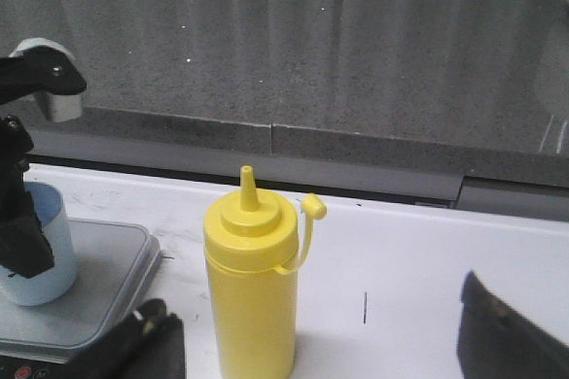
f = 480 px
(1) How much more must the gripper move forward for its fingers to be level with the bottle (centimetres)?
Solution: approximately 17 cm
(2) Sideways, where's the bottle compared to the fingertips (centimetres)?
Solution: left by 4 cm
